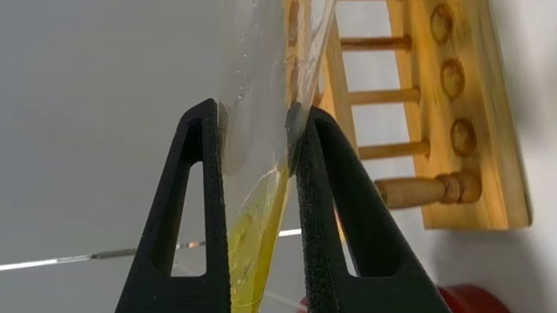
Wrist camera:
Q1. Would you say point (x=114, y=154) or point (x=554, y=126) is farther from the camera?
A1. point (x=114, y=154)

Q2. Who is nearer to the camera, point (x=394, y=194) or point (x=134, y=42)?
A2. point (x=394, y=194)

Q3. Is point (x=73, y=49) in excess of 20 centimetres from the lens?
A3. yes

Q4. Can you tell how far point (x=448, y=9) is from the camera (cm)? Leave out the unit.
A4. 26.5

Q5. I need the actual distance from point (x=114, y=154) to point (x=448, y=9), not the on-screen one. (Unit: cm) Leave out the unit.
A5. 27.1

